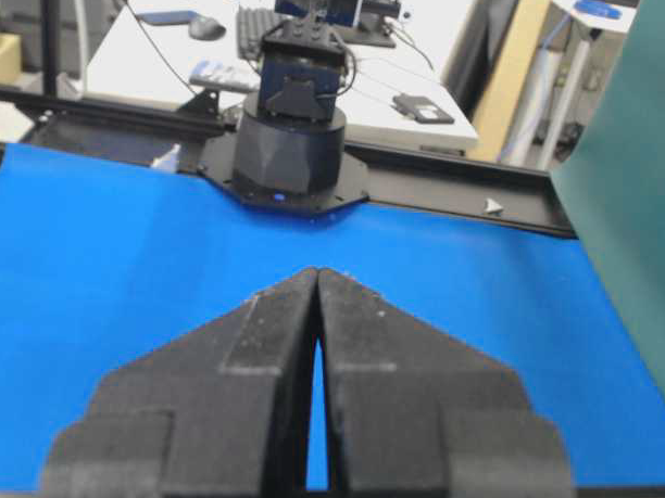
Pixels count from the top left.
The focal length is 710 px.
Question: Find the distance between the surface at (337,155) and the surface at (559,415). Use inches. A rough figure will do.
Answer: Straight line: 14 inches.

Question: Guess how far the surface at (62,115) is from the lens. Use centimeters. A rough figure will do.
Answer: 88 centimeters from the camera.

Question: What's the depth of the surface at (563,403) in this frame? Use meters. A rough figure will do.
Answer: Somewhere near 0.60 meters.

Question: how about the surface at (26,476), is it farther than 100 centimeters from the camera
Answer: no

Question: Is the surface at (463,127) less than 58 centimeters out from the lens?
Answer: no

